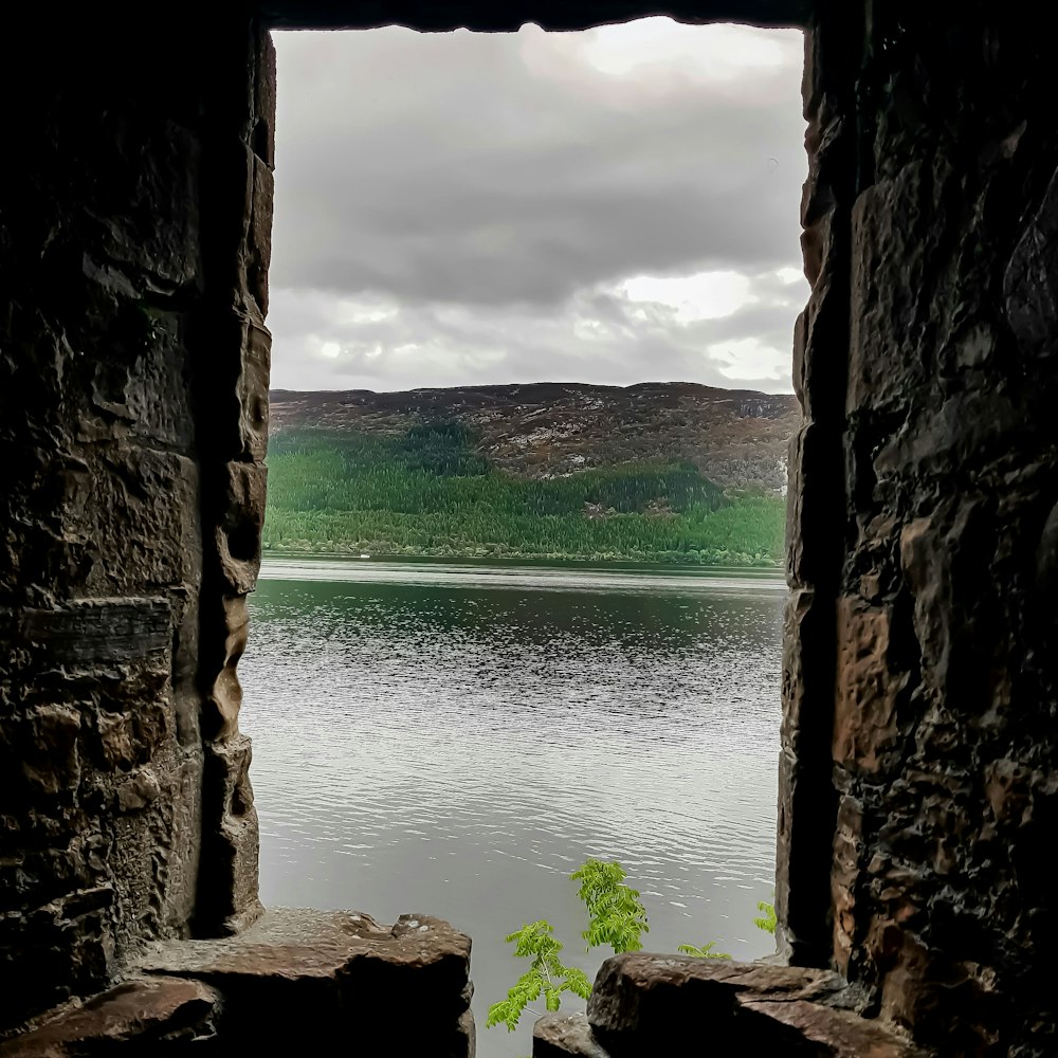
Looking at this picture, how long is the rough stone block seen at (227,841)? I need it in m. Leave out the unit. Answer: 0.35
